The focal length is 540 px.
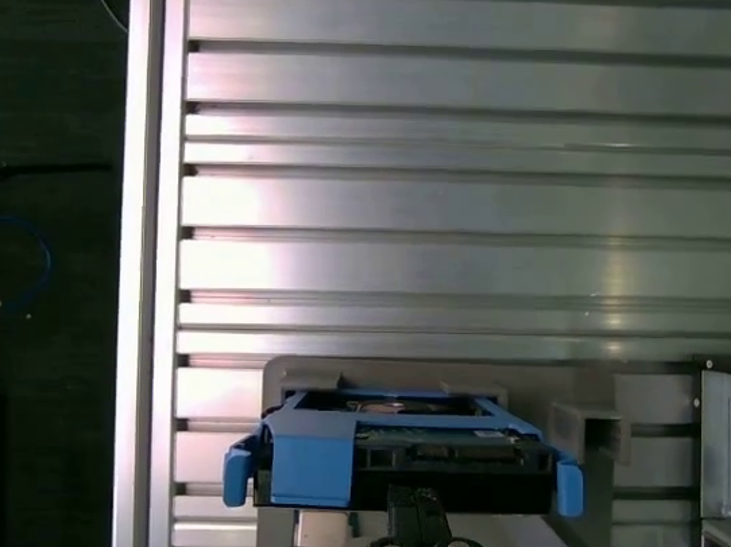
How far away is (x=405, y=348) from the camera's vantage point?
1.083 feet

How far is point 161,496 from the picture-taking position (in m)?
0.324

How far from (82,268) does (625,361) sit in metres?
1.107

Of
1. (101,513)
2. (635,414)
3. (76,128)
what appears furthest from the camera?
(76,128)

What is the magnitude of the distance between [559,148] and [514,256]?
0.076 metres

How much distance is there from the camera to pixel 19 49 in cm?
118.2

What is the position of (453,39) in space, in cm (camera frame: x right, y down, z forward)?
(5.6, -14.9, 34.3)

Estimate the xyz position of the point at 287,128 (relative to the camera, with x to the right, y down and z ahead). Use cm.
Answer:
(-4.9, -9.1, 34.2)

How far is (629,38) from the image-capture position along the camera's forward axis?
34.2 centimetres

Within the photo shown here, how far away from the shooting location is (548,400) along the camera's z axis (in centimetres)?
32.1

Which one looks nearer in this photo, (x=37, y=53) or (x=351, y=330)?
(x=351, y=330)

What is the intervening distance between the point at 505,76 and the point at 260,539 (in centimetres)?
32.5

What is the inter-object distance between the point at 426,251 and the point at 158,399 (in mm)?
190

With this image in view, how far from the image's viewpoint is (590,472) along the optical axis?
1.046ft

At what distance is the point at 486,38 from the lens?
0.343 metres

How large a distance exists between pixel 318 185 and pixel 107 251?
3.105ft

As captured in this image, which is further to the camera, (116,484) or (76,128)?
(76,128)

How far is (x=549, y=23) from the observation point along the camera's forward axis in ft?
1.126

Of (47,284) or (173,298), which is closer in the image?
(173,298)

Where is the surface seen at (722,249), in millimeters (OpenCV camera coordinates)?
(229, -15, 334)

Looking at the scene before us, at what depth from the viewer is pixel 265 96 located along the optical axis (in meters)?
0.343

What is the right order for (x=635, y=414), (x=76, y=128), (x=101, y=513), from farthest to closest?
(x=76, y=128) > (x=101, y=513) > (x=635, y=414)

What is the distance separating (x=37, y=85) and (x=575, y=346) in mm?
1270
